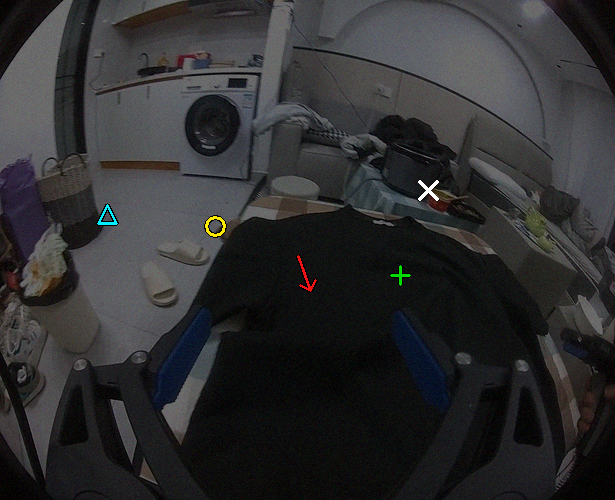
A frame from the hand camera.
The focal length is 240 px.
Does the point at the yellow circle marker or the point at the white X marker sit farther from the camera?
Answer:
the point at the yellow circle marker
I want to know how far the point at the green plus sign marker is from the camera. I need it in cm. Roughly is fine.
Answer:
approx. 40 centimetres
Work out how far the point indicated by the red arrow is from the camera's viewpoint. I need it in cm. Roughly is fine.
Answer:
approx. 34 centimetres
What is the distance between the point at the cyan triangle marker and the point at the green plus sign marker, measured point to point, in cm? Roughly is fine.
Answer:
approx. 196 centimetres
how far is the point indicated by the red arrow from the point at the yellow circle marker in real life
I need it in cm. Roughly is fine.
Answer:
approx. 127 centimetres
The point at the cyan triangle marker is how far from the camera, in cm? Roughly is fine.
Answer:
approx. 137 centimetres
